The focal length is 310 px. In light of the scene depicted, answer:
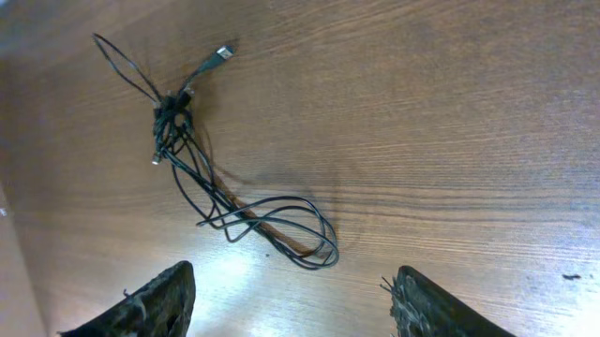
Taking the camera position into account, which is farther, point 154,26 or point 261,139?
point 154,26

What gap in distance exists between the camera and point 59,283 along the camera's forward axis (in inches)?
28.71

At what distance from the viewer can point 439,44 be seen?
0.240 meters

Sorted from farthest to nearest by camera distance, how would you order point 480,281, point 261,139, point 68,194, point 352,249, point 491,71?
1. point 68,194
2. point 261,139
3. point 352,249
4. point 480,281
5. point 491,71

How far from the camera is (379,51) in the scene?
0.263 m

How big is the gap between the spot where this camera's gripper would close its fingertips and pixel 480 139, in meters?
0.211

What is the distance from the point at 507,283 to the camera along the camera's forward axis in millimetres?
247

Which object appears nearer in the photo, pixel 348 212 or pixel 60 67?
pixel 348 212

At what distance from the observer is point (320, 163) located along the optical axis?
31.3cm

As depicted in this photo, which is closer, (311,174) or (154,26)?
(311,174)

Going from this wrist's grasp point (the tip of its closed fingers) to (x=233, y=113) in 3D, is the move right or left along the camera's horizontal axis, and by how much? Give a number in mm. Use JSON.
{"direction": "left", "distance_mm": 74}

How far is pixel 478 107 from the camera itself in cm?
23.4

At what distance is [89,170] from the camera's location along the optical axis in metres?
0.555

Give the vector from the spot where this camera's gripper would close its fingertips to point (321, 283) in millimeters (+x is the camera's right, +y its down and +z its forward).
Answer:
(27, 95, 247)

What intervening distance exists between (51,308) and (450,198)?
3.288 feet

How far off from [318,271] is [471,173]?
0.187 m

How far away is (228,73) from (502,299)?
34.8 cm

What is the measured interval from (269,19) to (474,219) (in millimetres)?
270

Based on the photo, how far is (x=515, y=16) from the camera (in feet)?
0.699

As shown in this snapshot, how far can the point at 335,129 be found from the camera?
298 mm

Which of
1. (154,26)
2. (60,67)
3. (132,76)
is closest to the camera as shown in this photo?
(154,26)

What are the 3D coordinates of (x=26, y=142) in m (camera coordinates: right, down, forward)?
(-0.604, -0.056, 0.673)

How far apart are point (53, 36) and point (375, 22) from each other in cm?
57.6

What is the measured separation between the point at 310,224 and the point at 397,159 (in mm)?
119

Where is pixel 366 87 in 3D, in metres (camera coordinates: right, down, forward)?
(0.062, -0.073, 0.275)

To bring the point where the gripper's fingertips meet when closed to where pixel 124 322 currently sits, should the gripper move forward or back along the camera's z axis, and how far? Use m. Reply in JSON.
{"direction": "back", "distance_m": 0.036}

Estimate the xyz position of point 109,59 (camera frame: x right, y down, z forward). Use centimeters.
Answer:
(-28.8, -16.6, 46.2)
